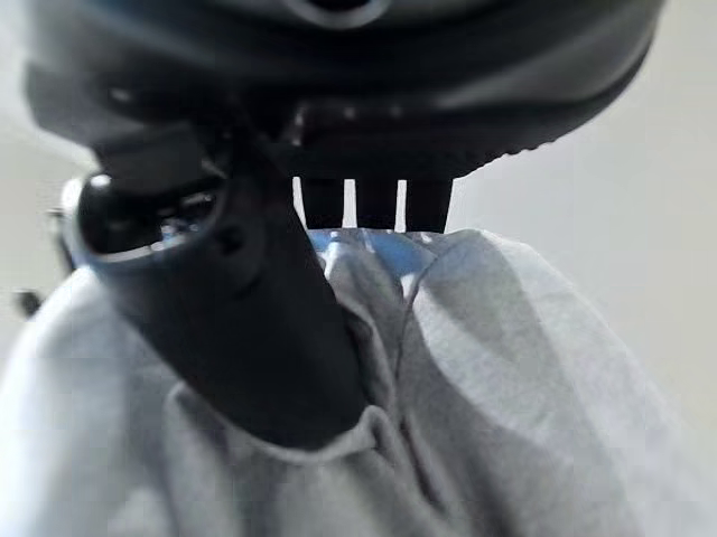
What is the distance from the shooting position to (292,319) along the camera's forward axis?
0.066 metres

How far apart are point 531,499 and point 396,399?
3.3 cm

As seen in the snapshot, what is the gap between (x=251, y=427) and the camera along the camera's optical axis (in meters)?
0.077

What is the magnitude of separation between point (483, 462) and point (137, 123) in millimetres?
93

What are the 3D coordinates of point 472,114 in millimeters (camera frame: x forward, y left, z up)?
(60, -20, 29)

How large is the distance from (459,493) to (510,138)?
77mm

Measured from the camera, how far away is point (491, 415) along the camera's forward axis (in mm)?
77

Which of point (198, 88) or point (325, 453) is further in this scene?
point (325, 453)

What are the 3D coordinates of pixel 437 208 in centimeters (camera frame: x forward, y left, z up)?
(12.5, -3.0, 2.7)

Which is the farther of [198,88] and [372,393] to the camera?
[372,393]

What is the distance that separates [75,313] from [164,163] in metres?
0.048

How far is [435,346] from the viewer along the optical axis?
0.290ft

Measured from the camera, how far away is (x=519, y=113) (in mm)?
61

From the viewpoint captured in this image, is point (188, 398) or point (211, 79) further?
point (188, 398)

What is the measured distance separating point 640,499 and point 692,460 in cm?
1.6

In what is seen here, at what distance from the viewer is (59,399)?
0.070 metres

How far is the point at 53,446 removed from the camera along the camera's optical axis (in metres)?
0.065

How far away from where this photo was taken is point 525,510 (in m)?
0.068

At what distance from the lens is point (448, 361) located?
0.086m

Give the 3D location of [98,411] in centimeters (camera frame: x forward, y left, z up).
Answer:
(7.1, 5.5, -2.8)
